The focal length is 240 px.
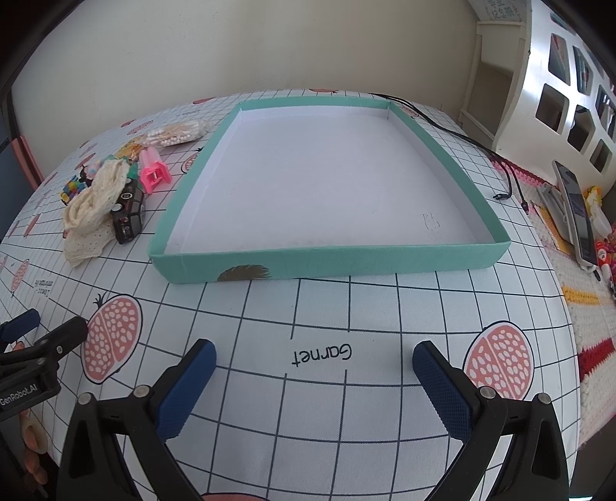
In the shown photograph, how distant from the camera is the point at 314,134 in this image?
245mm

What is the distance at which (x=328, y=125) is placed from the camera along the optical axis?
10.33 inches

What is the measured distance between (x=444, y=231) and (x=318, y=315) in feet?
0.38

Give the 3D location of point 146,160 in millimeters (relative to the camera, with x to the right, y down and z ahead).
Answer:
(-187, -126, 198)

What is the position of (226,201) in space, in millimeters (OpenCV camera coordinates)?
(-69, -56, 176)

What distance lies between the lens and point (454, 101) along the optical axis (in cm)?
40.3

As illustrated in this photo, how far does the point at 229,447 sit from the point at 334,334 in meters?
0.08

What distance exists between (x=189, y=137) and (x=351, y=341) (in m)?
0.31

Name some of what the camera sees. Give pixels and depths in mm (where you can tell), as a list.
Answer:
- black cable [481,150]
- phone [578,212]
- black toy car [129,216]: 144 mm
- shallow teal box [200,266]: 118 mm
- pink clip [154,174]: 191 mm

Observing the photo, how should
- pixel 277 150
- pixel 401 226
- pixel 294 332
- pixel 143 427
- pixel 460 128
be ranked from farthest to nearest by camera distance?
pixel 460 128 → pixel 277 150 → pixel 401 226 → pixel 294 332 → pixel 143 427

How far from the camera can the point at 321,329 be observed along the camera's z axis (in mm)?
120

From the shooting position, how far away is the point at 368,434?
0.09 metres

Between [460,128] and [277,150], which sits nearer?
[277,150]

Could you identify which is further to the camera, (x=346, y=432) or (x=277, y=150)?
(x=277, y=150)

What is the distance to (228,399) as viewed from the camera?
0.324ft

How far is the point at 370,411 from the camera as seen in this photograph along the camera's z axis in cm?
9.6

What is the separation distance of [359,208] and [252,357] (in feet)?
0.41

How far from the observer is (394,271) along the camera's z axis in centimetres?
13.6
